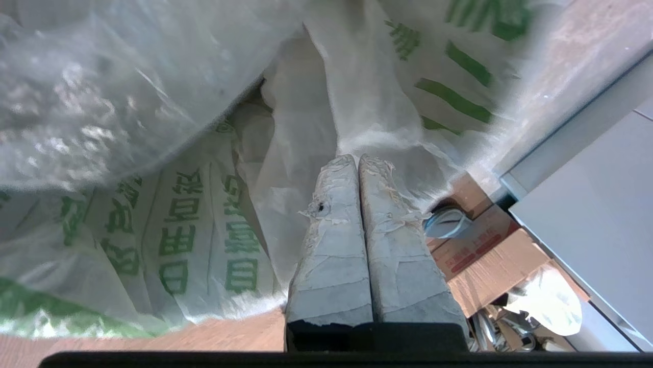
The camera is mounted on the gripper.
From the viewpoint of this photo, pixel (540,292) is 958 mm away.
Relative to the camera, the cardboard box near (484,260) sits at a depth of 958 mm.
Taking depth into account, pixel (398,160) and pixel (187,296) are 111 mm apart.
